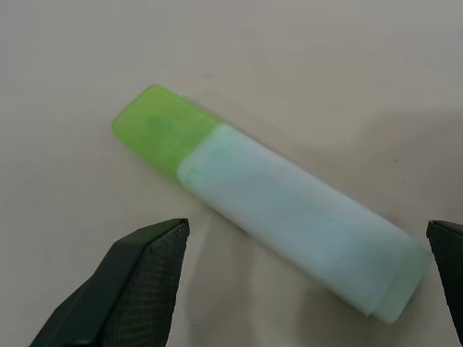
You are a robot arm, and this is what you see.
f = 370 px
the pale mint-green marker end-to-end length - 4.2 inches
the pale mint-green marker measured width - 1.0 inches
